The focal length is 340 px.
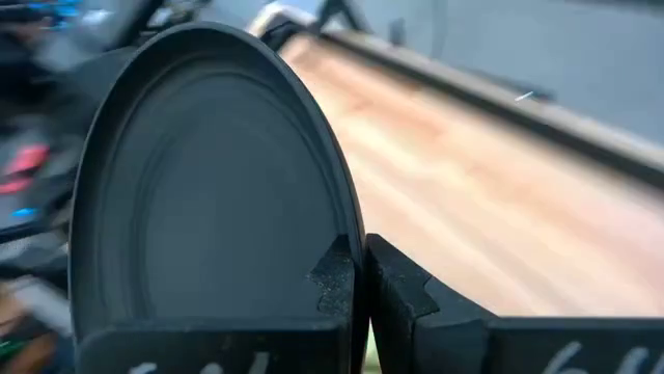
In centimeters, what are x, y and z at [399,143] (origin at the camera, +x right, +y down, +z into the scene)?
(9.6, -6.3, 46.2)

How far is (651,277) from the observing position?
280 millimetres

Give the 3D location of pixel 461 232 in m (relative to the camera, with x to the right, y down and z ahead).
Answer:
(0.145, 0.047, 0.371)

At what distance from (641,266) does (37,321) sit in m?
0.986

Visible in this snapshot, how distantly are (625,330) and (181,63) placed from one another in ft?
0.579

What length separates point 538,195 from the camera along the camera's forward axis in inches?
13.69

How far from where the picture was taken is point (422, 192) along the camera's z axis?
41.4 centimetres

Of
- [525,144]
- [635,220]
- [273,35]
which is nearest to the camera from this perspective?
[635,220]

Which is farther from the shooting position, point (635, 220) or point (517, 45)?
point (517, 45)

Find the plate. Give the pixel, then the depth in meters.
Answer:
(209, 177), 0.159 meters

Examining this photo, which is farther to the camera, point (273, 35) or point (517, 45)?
point (517, 45)

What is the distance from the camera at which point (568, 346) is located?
0.036 m

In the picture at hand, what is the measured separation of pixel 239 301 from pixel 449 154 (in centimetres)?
34.3

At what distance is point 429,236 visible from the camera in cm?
38.7

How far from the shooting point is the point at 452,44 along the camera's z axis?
1580mm

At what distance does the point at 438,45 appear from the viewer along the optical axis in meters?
1.623

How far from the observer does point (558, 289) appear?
0.306 m

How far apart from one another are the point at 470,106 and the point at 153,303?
1.330 feet
